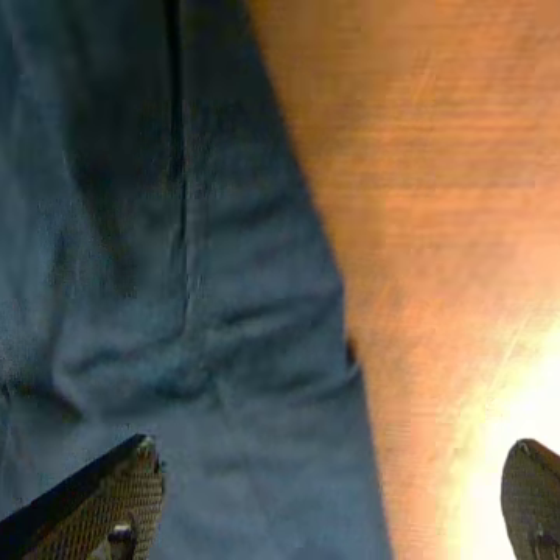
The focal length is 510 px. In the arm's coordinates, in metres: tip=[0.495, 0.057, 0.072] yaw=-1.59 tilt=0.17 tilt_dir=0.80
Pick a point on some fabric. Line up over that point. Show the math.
Fabric: pixel (92, 290)
Going straight down, the gripper lands at: (361, 309)
Gap right in the image ≈ -0.097 m
Gap up in the image ≈ 0.002 m
Image right, in the arm's axes = (cos(yaw), sin(yaw)) = (cos(-1.59), sin(-1.59)) = (-0.019, -1.000)
Image up, in the arm's axes = (-sin(yaw), cos(yaw)) = (1.000, -0.019)
Move = gap right × image right + gap up × image up = -0.097 × (-0.019, -1.000) + 0.002 × (1.000, -0.019) = (0.004, 0.097) m
Target = tip + move = (0.495, 0.057) + (0.004, 0.097) = (0.499, 0.154) m
Distance to move = √(0.004² + 0.097²) = 0.097 m
Lined up before moving (within 0.02 m)? 0.097 ≥ 0.02, so no
